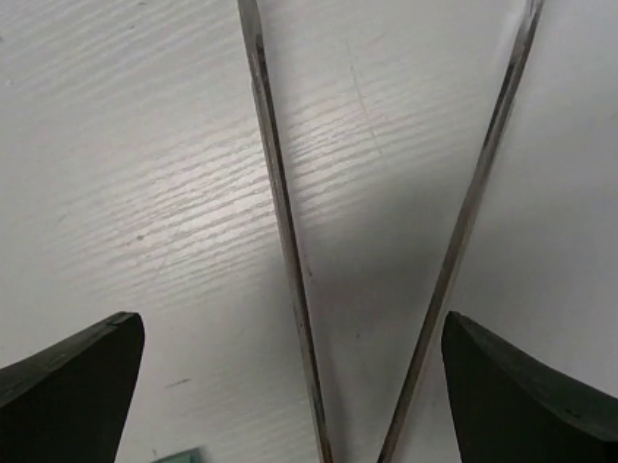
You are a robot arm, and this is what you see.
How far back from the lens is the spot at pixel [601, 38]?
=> About 0.219 m.
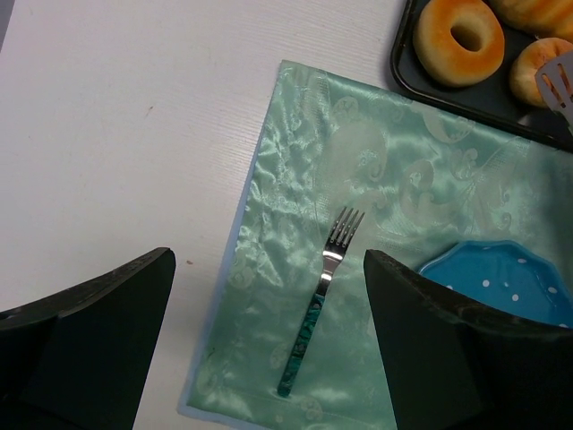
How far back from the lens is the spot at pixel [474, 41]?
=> About 0.357 m.
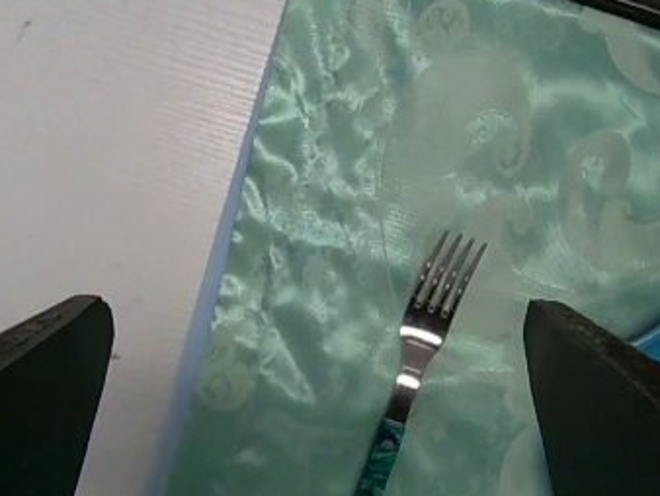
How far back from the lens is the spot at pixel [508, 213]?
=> About 0.389 m.
